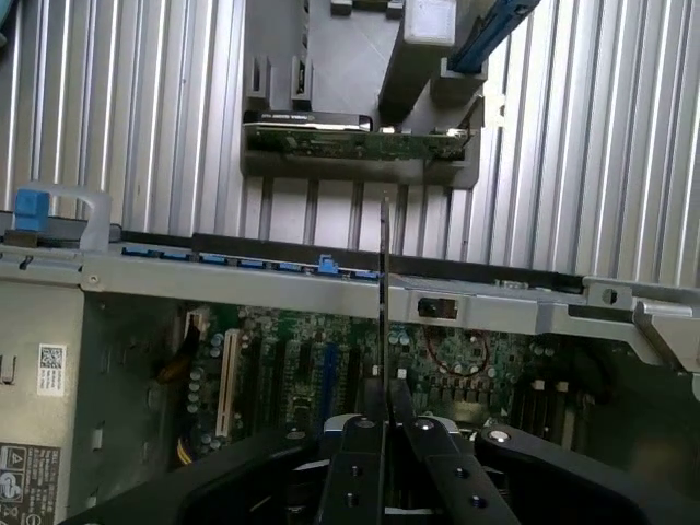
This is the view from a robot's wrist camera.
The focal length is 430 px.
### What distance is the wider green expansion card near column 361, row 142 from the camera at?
12.3 in or so.

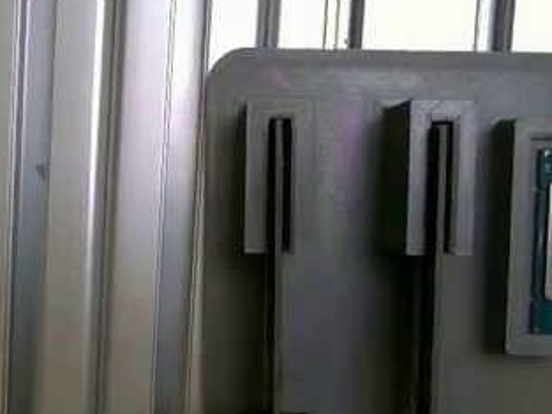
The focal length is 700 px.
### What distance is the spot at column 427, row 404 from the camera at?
6.8 in or so.

